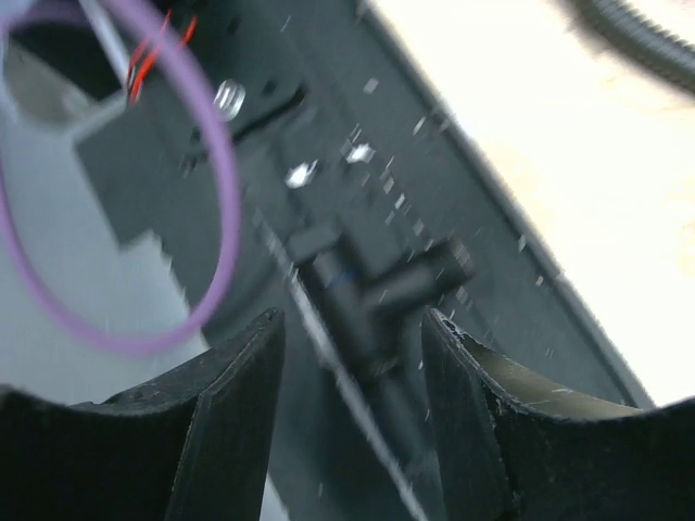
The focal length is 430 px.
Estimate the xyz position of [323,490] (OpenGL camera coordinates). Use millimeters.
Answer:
(-13, -91, -173)

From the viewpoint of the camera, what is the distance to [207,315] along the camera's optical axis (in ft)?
0.564

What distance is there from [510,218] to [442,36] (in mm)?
94

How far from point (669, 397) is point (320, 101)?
19.5cm

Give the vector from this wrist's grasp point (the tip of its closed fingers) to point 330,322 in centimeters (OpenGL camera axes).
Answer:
(-0.9, -0.6, -3.4)

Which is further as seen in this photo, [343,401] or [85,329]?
[85,329]

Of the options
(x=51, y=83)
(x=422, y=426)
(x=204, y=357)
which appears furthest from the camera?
(x=51, y=83)

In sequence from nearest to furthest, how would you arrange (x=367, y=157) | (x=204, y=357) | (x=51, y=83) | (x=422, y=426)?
(x=204, y=357)
(x=422, y=426)
(x=367, y=157)
(x=51, y=83)

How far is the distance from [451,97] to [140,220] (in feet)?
0.518

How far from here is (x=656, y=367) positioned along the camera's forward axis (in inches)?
6.61

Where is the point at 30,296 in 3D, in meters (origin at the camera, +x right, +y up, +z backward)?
(-0.159, -0.015, -0.207)

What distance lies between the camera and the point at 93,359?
19.7cm

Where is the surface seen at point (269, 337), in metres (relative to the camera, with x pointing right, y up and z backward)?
(-0.025, -0.020, -0.122)

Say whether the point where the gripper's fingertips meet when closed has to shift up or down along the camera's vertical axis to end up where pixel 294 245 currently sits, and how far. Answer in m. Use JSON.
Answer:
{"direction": "up", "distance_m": 0.027}

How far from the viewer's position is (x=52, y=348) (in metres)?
0.201

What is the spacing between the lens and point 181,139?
0.671ft

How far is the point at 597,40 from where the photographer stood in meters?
0.191

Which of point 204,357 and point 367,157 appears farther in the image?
point 367,157

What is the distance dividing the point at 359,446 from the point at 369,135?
138mm

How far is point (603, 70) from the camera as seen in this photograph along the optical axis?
18.8 centimetres

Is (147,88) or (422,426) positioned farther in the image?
(147,88)

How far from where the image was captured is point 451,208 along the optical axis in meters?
0.190

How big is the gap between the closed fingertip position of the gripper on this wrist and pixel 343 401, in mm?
47

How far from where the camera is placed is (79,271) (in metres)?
0.205

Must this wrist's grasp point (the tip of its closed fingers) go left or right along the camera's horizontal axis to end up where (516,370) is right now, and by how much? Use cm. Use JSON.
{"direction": "right", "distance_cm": 3.6}

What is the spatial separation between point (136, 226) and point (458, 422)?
176mm
